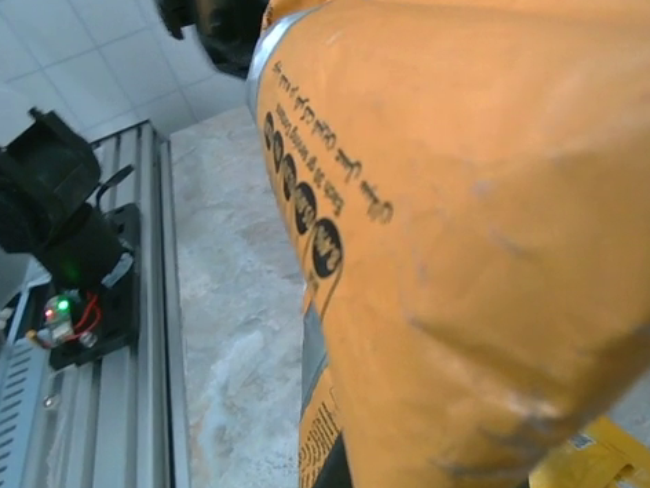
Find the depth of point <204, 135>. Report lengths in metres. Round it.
Roughly 0.68 metres
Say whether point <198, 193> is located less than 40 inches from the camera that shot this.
Yes
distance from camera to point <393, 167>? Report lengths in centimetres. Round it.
Roughly 6 centimetres
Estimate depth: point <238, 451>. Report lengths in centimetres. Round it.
Roughly 34 centimetres
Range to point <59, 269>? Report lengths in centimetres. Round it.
Roughly 46 centimetres
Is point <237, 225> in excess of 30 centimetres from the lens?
Yes
